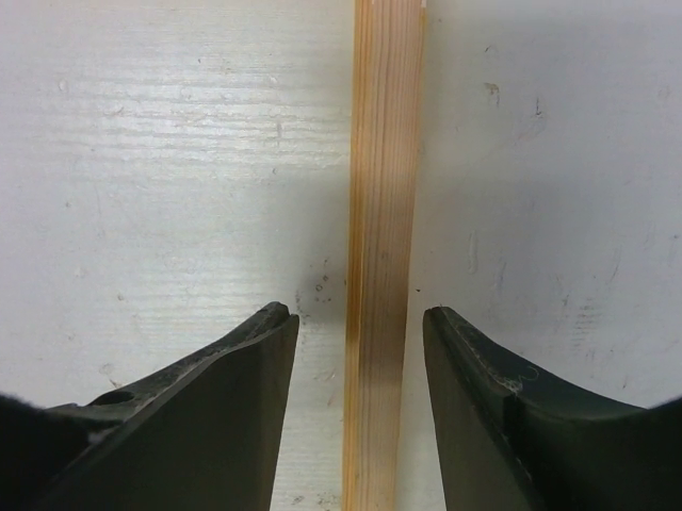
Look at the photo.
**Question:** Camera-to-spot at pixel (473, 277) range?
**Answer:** about 16.3cm

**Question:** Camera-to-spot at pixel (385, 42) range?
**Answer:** about 13.2cm

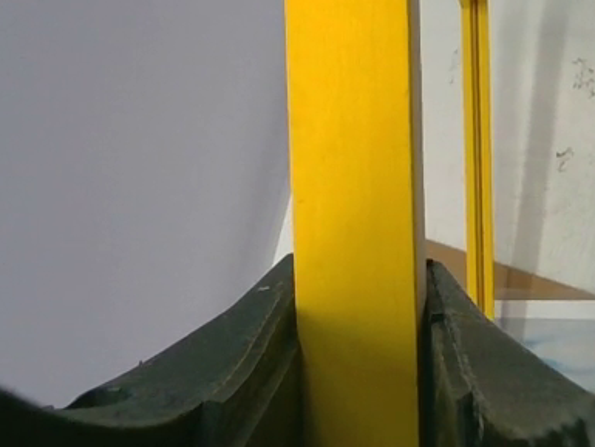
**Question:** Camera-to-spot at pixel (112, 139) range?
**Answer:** about 71.4cm

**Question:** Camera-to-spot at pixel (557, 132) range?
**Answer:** about 53.8cm

